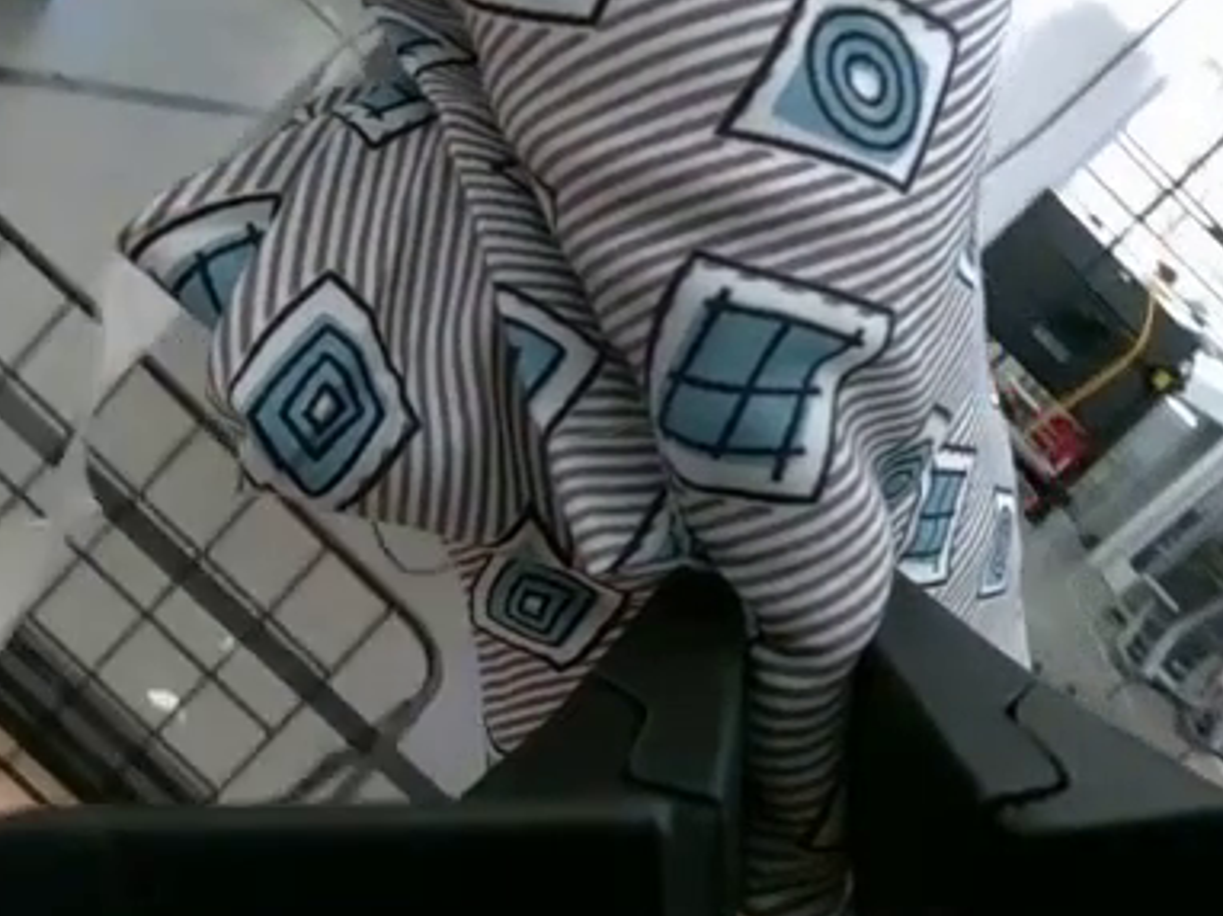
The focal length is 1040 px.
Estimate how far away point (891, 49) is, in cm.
8.6
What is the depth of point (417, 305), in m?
0.102
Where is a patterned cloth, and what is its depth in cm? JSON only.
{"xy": [577, 277], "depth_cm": 9.6}
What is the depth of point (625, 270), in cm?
8.7
